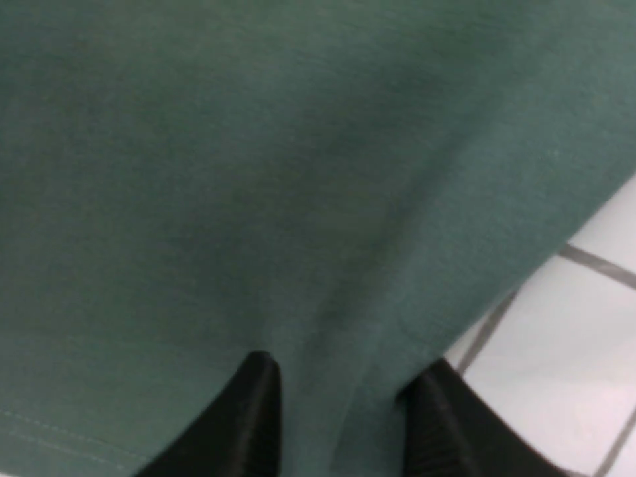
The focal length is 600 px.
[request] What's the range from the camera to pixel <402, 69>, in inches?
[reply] 4.3
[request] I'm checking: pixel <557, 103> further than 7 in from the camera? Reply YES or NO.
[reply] NO
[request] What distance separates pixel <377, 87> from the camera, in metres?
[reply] 0.111
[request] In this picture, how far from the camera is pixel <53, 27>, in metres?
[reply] 0.113
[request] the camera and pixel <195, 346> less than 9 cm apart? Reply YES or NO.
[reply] NO
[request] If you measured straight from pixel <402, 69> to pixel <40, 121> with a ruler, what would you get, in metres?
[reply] 0.072
